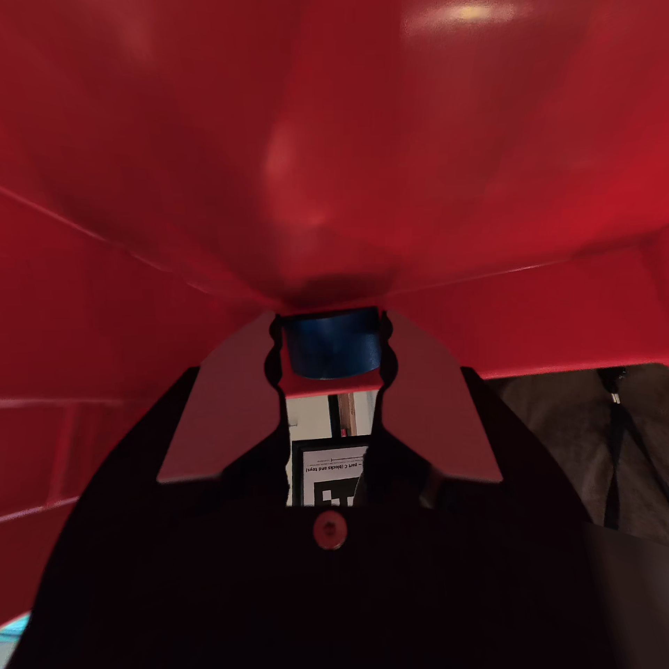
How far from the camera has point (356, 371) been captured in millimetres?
127

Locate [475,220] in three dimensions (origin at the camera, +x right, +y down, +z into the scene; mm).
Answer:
(47, -38, 93)

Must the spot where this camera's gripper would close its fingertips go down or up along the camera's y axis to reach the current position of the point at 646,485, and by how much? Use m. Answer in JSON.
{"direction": "down", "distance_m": 0.210}

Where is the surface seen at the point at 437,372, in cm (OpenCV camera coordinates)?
(3.3, 1.2, 9.0)

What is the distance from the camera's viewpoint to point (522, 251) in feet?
0.38

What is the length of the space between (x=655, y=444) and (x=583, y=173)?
1.664ft

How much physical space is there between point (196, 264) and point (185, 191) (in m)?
0.04

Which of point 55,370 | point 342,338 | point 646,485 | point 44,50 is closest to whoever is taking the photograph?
point 44,50

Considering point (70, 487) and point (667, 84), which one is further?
point (70, 487)

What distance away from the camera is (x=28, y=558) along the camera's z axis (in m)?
0.07

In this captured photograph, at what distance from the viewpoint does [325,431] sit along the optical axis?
311.2 cm

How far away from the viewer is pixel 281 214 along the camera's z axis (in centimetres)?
8.3

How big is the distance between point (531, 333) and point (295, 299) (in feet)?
0.36

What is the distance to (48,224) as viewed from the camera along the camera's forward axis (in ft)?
0.24

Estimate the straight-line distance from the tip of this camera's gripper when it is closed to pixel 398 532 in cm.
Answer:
10.5

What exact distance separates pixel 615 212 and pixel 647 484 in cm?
48.5

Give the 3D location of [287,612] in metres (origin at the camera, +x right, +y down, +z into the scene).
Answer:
(-0.007, 0.040, 0.040)

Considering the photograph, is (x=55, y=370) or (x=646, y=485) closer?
(x=55, y=370)

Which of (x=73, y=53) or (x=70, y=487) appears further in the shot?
(x=70, y=487)

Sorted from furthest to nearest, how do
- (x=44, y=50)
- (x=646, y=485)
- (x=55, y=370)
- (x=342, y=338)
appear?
(x=646, y=485) > (x=342, y=338) > (x=55, y=370) > (x=44, y=50)

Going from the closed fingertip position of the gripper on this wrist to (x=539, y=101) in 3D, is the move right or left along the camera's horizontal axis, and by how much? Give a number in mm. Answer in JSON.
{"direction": "right", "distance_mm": 43}

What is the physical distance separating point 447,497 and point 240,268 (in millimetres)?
100

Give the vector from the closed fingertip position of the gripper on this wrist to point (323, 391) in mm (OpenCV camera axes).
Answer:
(-4, 37, -8)

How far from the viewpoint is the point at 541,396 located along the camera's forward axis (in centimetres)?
42.3

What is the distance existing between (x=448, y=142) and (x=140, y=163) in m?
0.07

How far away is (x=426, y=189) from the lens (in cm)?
7.8

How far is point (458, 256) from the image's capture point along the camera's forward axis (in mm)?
116
